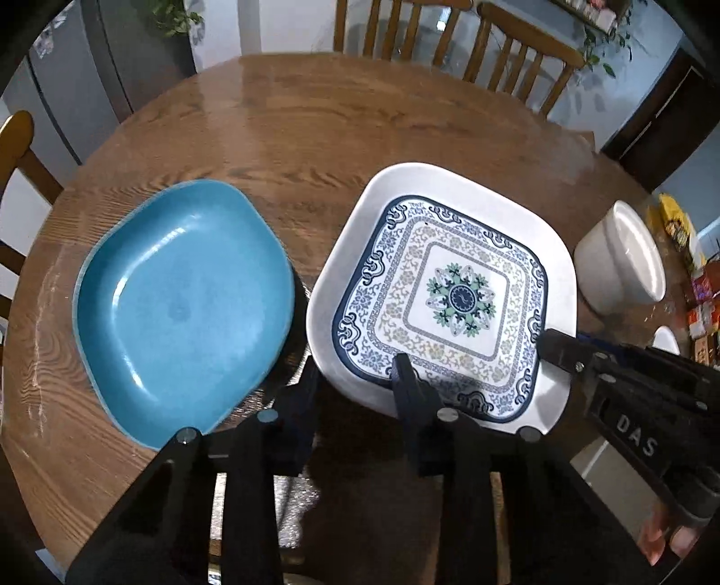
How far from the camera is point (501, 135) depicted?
9.51 inches

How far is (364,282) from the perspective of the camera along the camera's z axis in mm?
143

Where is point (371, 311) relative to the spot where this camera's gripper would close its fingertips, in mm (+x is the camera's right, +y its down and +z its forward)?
(5, -26, 8)

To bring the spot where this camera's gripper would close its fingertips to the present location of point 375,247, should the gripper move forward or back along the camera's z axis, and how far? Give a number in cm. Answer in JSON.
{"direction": "forward", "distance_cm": 2.1}

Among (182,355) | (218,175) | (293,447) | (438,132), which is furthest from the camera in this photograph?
(438,132)

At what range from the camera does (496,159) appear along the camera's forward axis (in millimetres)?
221

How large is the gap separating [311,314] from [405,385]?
0.05 m

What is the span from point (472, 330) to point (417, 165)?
107 mm

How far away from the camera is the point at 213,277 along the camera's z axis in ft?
0.46

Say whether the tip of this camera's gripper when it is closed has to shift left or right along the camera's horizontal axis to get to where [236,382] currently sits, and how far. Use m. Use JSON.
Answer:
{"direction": "left", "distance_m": 0.059}

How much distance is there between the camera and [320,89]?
0.23 meters

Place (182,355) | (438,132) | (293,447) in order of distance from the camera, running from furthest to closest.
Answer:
(438,132) > (182,355) > (293,447)

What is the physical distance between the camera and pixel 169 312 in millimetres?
129

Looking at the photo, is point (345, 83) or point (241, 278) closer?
point (241, 278)

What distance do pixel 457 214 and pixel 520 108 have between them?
30.6 centimetres

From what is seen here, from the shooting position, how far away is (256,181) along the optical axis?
17.5 centimetres

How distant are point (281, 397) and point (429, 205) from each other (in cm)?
14.1

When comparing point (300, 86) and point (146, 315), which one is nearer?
point (146, 315)

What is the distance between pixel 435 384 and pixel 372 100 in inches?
10.30

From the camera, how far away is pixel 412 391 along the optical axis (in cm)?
9.4

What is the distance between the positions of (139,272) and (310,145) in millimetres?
156

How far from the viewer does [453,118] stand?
237 mm

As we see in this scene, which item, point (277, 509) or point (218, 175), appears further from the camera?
point (218, 175)

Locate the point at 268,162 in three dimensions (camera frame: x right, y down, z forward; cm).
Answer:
(-7.0, -9.9, 18.2)

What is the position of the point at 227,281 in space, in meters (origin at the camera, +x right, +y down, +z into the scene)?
(-0.074, -0.007, 0.140)

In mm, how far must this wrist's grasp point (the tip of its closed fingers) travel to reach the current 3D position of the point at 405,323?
31

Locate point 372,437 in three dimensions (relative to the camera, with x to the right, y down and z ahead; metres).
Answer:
(0.006, 0.071, 0.125)
